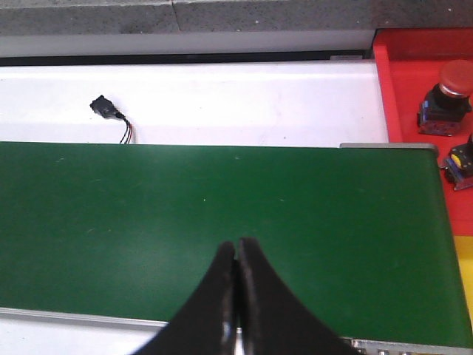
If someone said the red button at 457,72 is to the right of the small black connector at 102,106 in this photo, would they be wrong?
no
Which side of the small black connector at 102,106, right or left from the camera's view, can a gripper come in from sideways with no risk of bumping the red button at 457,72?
left
